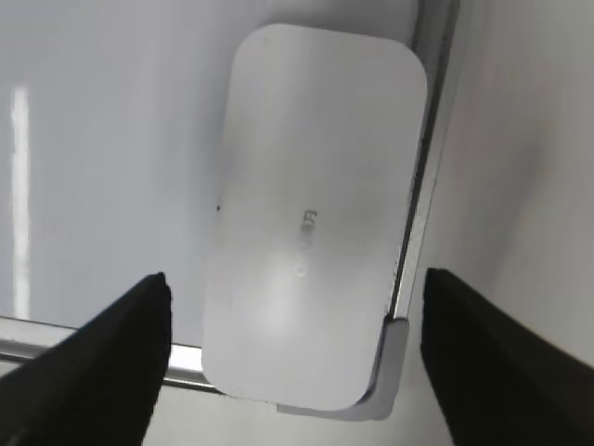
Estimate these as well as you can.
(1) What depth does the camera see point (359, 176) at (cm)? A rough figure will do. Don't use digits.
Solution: Sixteen centimetres.
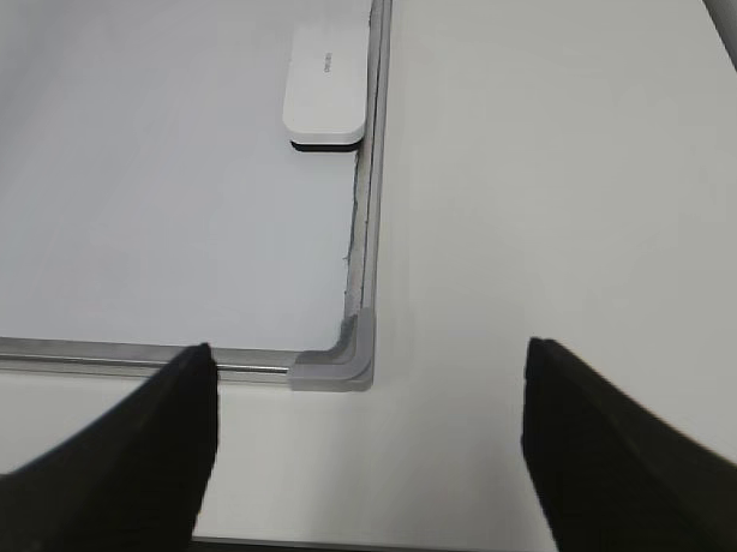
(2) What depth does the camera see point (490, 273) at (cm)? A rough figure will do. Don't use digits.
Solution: Forty centimetres.
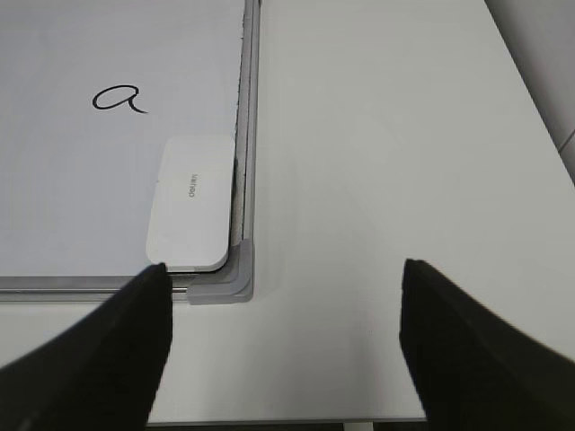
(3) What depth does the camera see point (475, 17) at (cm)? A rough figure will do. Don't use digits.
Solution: Fifty-seven centimetres.
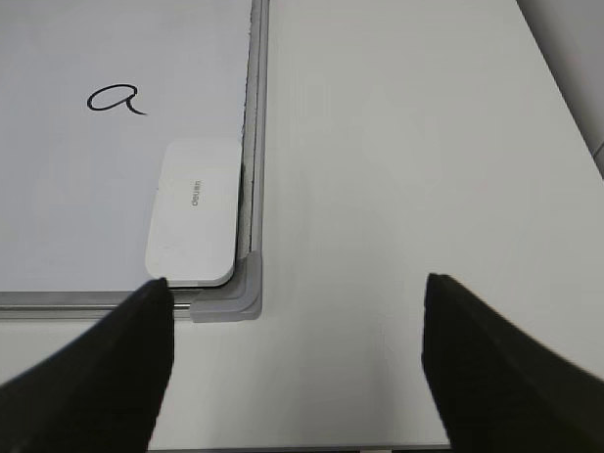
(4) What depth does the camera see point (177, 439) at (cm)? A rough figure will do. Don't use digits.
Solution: Thirty-one centimetres.
